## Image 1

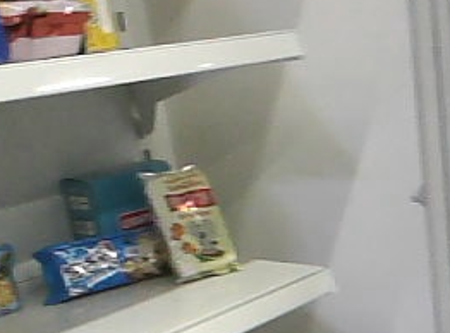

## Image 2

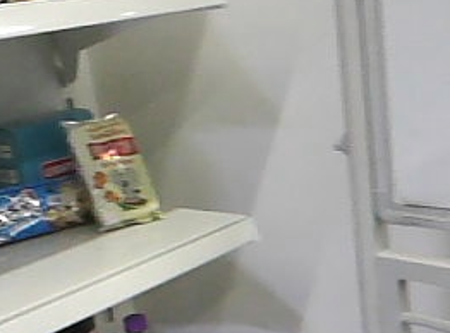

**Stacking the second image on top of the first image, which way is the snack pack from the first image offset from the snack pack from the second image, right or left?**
Right.

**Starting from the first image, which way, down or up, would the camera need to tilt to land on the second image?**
Down.

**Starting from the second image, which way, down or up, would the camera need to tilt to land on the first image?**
Up.

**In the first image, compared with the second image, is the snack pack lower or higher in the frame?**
Lower.

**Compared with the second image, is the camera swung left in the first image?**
Yes.

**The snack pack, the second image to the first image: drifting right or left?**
Right.

